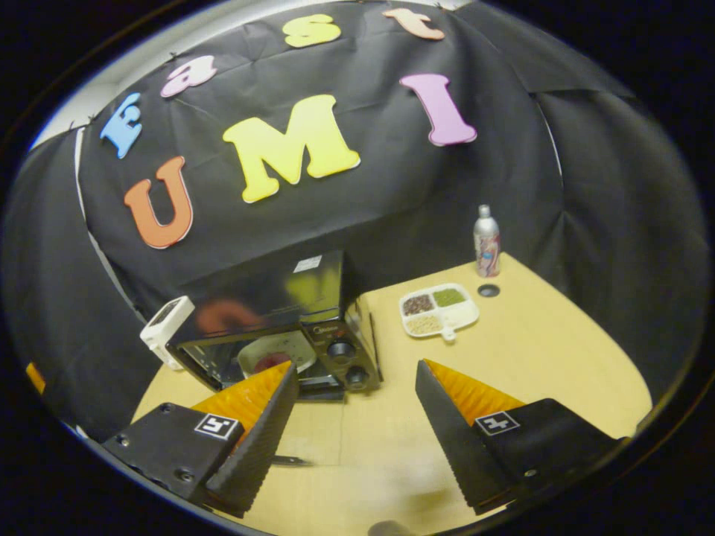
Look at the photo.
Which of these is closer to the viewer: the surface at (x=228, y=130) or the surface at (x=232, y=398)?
surface at (x=232, y=398)
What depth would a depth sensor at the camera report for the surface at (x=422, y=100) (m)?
0.472
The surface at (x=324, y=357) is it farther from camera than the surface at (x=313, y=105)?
No.
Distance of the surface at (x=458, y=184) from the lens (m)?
0.580
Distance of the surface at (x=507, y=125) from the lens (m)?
0.488
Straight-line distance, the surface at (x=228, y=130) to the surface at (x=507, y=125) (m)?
0.838
